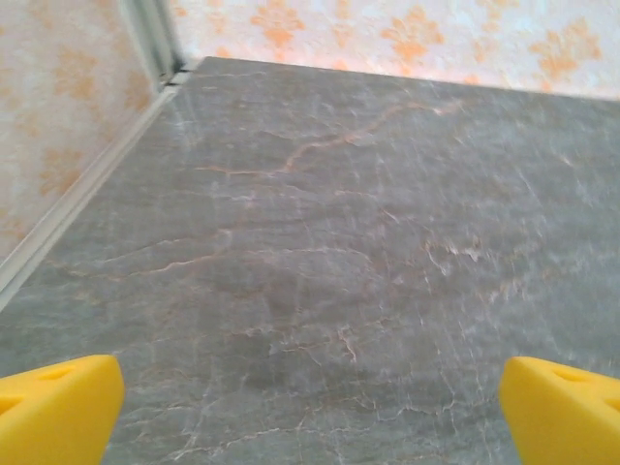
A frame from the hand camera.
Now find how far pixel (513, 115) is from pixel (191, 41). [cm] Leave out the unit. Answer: 36.4
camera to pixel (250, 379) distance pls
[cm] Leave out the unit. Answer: 21.6
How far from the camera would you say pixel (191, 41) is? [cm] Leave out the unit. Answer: 45.0
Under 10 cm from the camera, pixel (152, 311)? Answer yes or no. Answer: no
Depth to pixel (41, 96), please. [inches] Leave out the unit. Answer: 13.0
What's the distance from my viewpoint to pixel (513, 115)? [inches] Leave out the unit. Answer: 14.0
